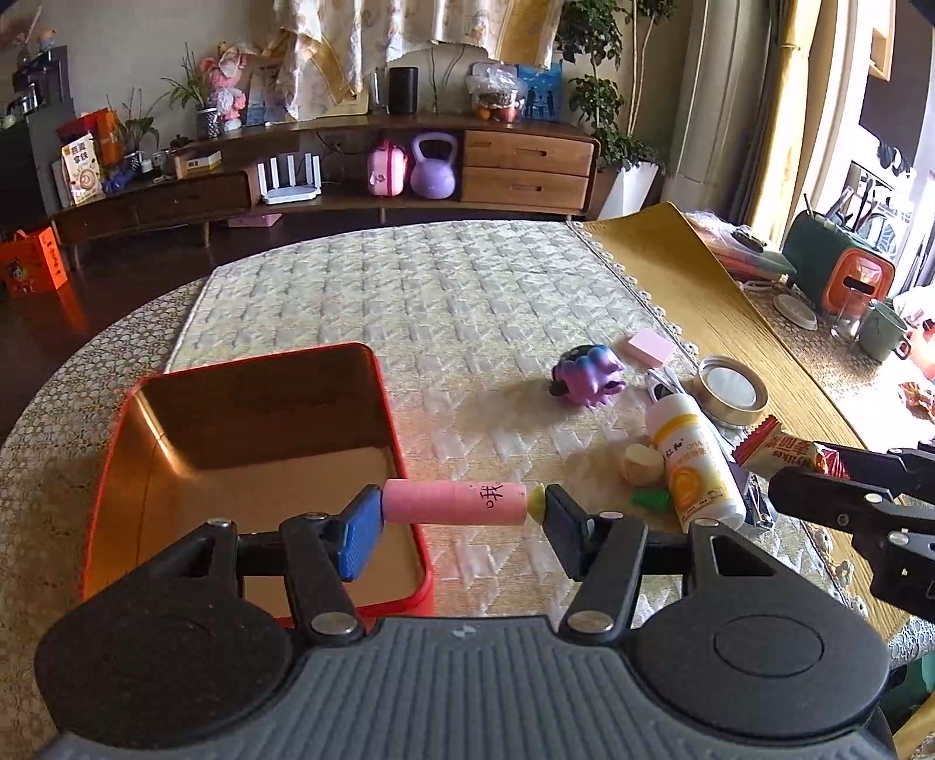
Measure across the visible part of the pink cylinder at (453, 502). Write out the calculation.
Real size ≈ 1.5 cm
Opposite edges: (453, 524), (455, 481)
Size in pixels = √((455 - 453)² + (524 - 481)²) = 43 px
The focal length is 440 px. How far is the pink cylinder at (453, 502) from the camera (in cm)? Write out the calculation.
Depth = focal length × real size / size in pixels = 440 × 1.5 / 43 = 15.3 cm
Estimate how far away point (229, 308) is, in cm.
42.6
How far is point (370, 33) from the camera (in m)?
1.242
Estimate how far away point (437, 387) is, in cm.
35.5
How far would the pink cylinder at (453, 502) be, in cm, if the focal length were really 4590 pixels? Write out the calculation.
Depth = focal length × real size / size in pixels = 4590 × 1.5 / 43 = 160.1 cm
